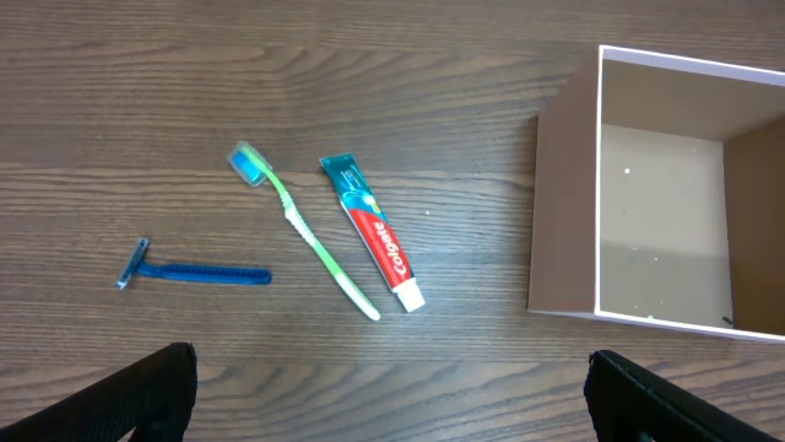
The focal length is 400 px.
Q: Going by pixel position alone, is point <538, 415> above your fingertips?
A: no
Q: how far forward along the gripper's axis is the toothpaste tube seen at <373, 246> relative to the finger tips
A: about 209 mm
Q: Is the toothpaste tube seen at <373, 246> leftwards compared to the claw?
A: yes
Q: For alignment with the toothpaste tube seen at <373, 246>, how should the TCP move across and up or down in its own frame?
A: 16 mm to the left and 86 mm down
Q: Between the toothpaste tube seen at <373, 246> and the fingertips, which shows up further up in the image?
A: the toothpaste tube seen at <373, 246>
